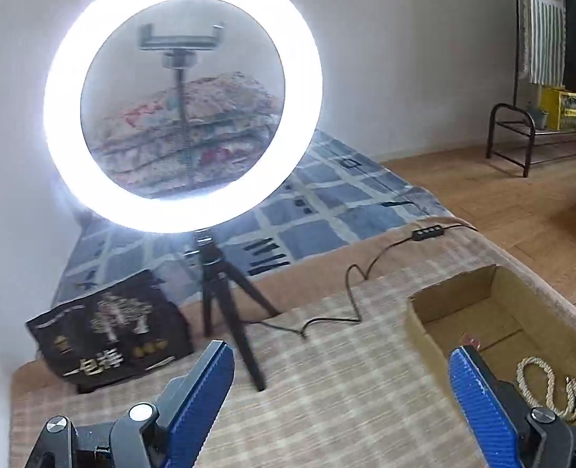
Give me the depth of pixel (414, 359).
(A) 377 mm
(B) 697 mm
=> (A)
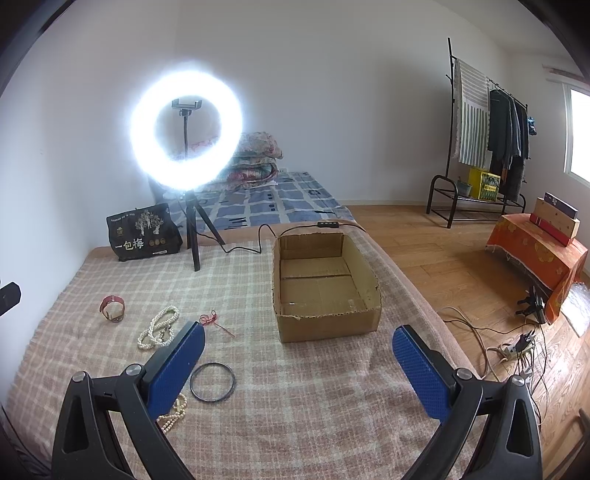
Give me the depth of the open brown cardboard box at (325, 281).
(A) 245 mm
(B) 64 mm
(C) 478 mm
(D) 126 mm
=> (C)
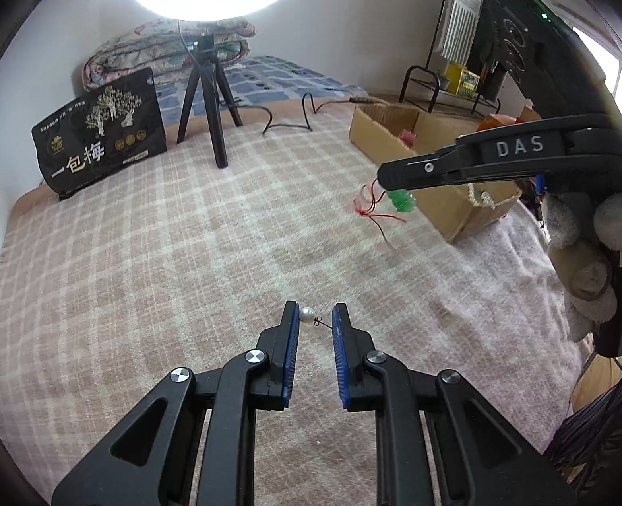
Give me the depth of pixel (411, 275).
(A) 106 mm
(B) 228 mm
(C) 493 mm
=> (B)
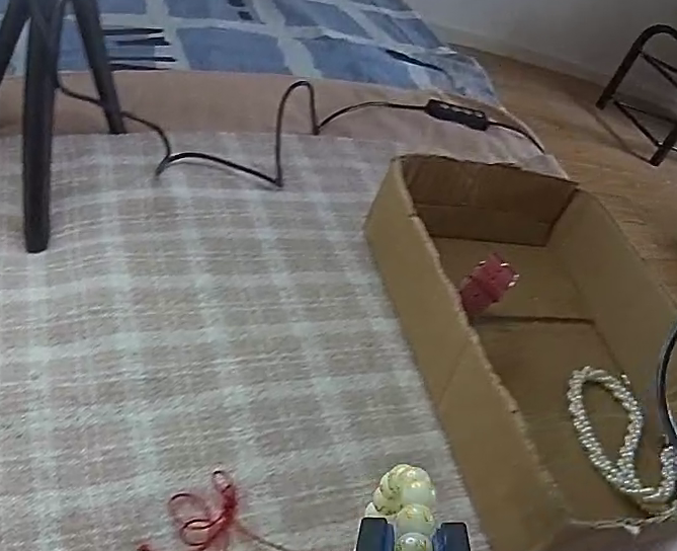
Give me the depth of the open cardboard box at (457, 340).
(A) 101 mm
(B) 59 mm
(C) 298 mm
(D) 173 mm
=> (C)
